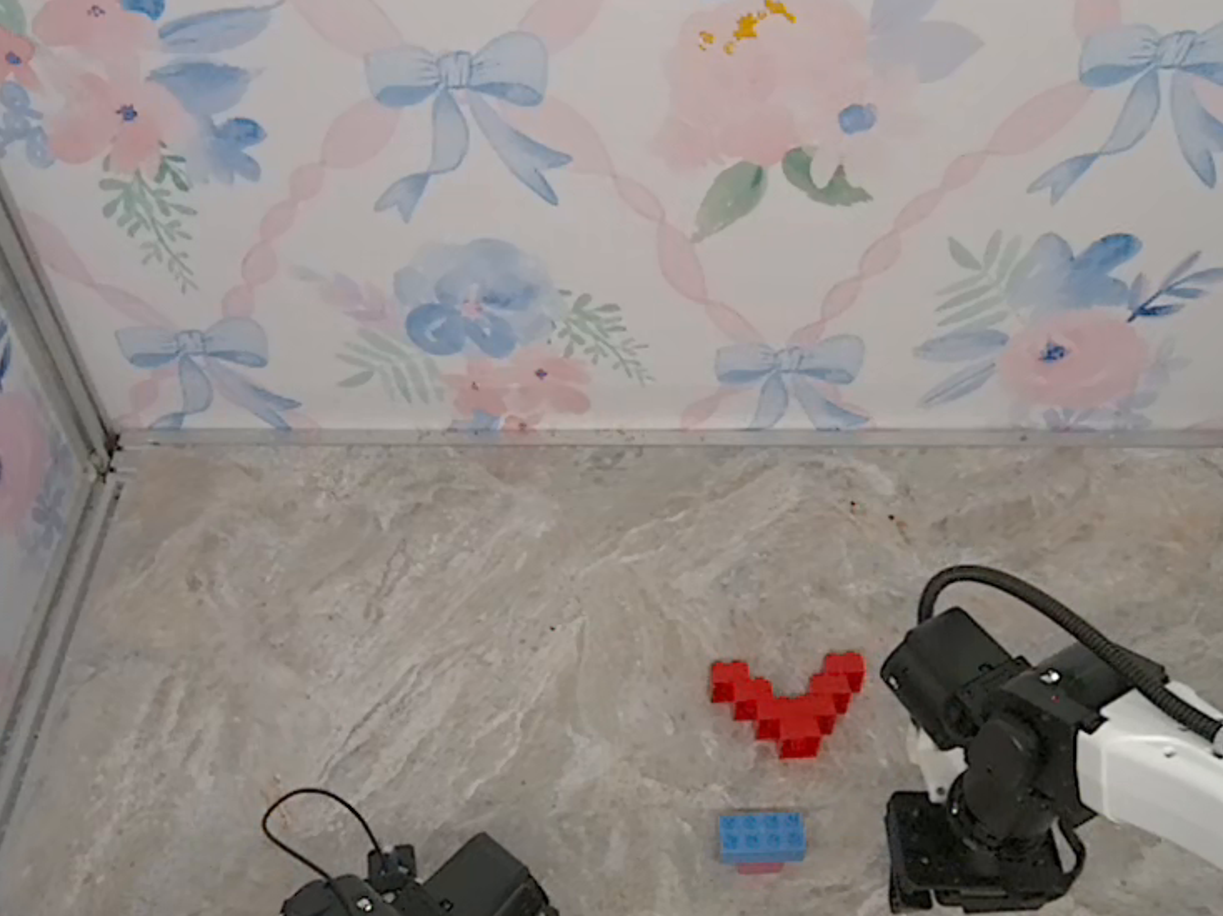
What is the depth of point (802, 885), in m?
0.938
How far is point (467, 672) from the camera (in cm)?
106.5
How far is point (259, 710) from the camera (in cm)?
103.9
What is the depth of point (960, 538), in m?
1.160
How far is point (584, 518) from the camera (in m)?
1.174
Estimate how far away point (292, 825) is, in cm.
97.3
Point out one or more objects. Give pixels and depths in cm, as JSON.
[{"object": "red 2x4 lego brick", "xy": [780, 715], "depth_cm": 100.9}]
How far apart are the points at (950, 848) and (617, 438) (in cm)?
62.2
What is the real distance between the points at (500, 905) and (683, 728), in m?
0.358
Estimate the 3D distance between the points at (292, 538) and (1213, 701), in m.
0.825
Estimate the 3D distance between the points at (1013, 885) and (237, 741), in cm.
61.4
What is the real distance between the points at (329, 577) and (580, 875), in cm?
37.2
